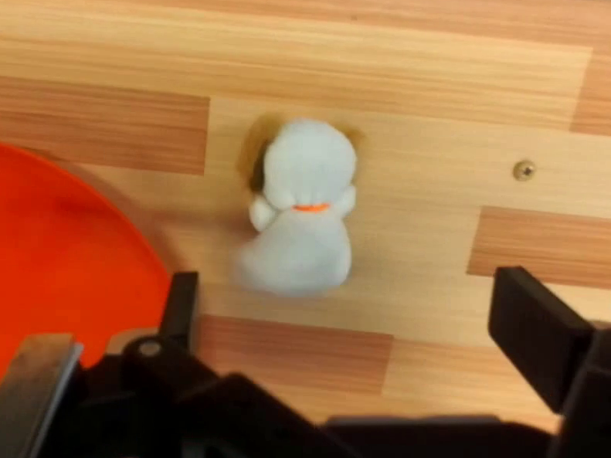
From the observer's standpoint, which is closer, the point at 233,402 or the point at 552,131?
the point at 233,402

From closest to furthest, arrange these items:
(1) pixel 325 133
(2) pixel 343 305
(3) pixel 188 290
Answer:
(3) pixel 188 290 < (1) pixel 325 133 < (2) pixel 343 305

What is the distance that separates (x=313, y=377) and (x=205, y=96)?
126 mm

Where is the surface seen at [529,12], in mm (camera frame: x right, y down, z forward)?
(76, -74, 202)

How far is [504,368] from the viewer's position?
24.2 centimetres

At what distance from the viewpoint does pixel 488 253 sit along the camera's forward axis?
0.229m

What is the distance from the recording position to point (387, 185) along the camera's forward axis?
8.68 inches

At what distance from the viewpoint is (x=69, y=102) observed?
20.8 cm

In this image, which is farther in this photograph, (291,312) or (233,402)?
(291,312)

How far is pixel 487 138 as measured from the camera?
8.50 inches

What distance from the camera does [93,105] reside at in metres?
0.208

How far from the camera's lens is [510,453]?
9.2cm

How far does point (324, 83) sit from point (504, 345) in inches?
4.25

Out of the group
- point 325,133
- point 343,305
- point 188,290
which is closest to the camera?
point 188,290

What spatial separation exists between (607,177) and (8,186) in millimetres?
228

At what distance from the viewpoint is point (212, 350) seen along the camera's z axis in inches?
9.47

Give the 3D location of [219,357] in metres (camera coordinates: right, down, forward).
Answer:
(-0.037, 0.056, 0.242)

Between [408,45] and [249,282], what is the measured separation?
0.105 m

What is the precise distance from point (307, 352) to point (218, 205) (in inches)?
2.92

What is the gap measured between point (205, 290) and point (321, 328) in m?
0.051

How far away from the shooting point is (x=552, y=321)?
138mm

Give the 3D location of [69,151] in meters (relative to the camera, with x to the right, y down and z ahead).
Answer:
(-0.092, -0.030, 0.214)
